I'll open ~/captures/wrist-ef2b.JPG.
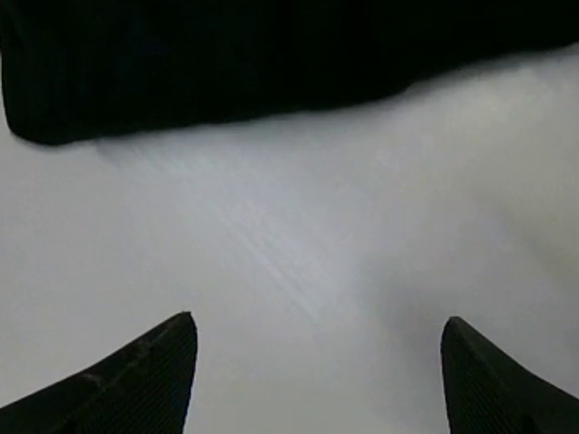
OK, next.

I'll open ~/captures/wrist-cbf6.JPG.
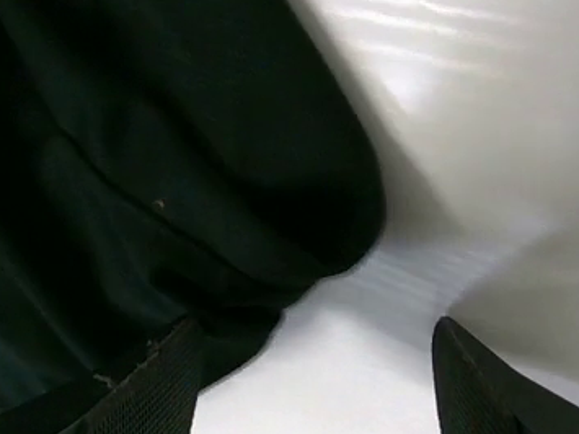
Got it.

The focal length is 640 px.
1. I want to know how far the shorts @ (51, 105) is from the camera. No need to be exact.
It's roughly 17 centimeters from the lens.
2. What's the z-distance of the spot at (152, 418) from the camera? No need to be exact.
It's 11 centimeters away.
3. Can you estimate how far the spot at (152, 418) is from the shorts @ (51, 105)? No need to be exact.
Looks like 10 centimeters.
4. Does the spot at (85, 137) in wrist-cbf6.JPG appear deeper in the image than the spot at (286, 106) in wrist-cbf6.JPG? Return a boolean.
true
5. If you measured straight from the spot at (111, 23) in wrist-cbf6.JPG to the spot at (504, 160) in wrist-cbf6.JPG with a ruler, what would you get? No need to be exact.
Somewhere around 10 centimeters.
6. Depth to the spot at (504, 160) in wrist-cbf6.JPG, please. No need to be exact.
It's roughly 12 centimeters from the lens.
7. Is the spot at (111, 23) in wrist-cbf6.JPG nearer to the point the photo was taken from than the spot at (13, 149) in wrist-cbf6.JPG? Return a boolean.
true
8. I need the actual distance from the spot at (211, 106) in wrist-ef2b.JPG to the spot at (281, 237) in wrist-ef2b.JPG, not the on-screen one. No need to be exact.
Just about 6 centimeters.
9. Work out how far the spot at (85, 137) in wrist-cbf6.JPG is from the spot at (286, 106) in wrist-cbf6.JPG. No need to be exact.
Approximately 6 centimeters.
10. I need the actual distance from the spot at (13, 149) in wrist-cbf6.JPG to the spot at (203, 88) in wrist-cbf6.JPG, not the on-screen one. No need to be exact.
7 centimeters
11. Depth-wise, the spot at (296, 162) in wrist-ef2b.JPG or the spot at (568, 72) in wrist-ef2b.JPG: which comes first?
The spot at (568, 72) in wrist-ef2b.JPG, I think.
